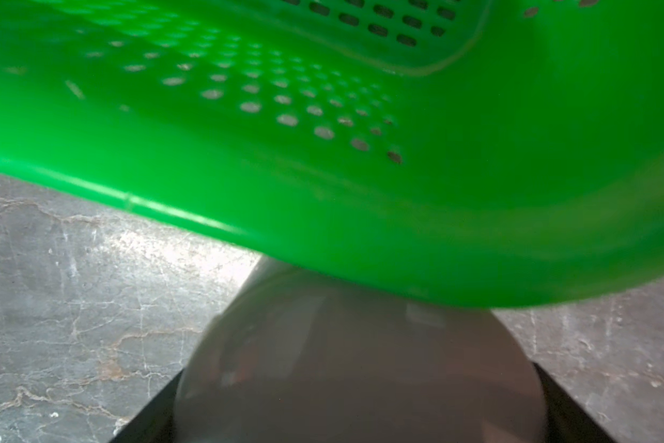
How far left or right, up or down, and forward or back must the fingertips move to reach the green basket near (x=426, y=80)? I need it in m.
Right: 0.027 m, up: 0.059 m, forward: 0.078 m.
